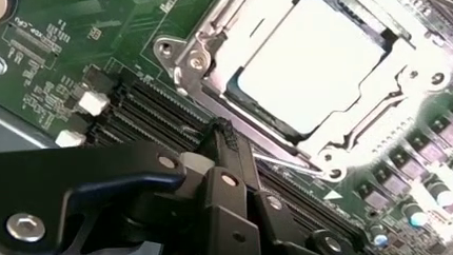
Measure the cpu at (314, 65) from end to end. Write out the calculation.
Actual span ≈ 4.4 cm
Opposite edges: (274, 115), (351, 21)
Apparent span = √((351 - 274)² + (115 - 21)²) = 122 px
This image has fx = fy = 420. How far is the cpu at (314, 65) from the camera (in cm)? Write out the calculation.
Distance from the camera = focal length × actual span / apparent span = 420 × 4.4 / 122 = 15.1 cm
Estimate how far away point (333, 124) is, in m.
0.173
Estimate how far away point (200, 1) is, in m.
0.156
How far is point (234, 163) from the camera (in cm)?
13.9
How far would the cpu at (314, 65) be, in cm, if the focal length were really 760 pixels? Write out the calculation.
Distance from the camera = focal length × actual span / apparent span = 760 × 4.4 / 122 = 27.4 cm
